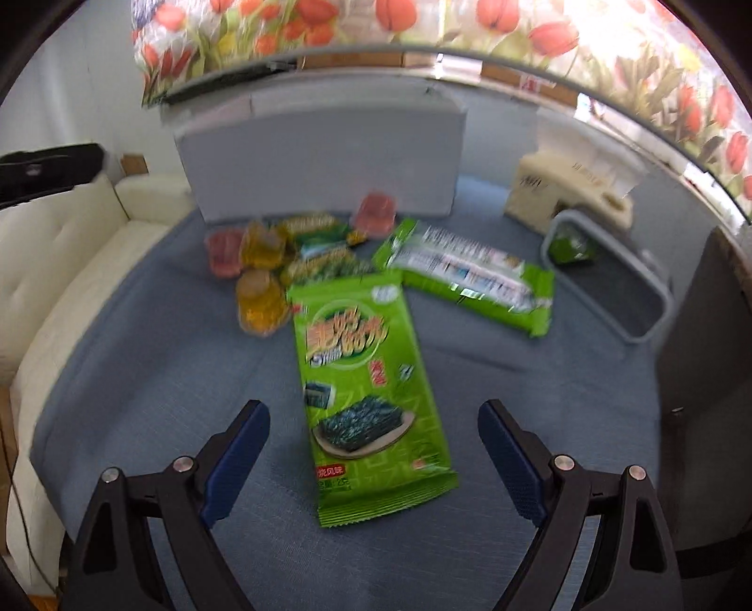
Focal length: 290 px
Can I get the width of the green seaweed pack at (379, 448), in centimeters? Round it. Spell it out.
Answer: Seven centimetres
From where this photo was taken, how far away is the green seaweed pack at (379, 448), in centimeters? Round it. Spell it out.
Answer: Fourteen centimetres
